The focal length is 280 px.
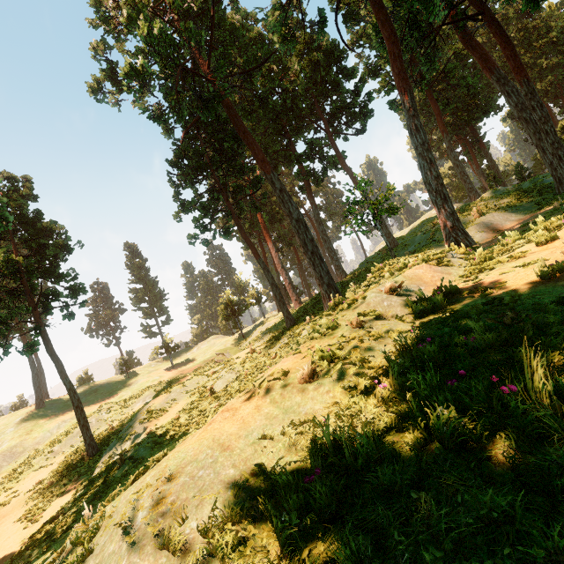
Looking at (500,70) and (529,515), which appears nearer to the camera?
(529,515)

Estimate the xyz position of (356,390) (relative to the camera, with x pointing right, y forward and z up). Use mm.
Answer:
(974, 3689, -1424)

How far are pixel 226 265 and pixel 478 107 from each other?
194 ft

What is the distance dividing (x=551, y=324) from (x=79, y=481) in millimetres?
24030

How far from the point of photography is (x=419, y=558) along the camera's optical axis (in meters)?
1.62

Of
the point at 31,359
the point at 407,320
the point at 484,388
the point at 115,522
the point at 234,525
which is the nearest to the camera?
the point at 234,525

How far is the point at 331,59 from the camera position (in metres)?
29.4

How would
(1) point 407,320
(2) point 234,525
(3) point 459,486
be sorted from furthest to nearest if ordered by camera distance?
(1) point 407,320
(2) point 234,525
(3) point 459,486

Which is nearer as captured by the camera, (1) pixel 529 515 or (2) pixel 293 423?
(1) pixel 529 515

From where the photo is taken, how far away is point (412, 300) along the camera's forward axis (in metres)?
6.12

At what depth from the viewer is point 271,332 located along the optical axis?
23.5 m

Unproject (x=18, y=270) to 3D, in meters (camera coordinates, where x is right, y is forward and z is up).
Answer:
(-19.12, 20.50, 0.80)

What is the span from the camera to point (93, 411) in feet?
98.1

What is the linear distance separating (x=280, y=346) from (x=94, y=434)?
22585 millimetres

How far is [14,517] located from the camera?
1639cm

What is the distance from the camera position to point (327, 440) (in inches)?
101

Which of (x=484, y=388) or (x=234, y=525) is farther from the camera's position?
(x=484, y=388)

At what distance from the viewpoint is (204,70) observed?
2159 centimetres

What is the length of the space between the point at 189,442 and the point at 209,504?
1261 millimetres

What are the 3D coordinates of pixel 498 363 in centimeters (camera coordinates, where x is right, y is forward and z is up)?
(226, 294, -85)

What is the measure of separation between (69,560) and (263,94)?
105 ft

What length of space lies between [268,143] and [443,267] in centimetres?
3112

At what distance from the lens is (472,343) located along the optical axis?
333cm
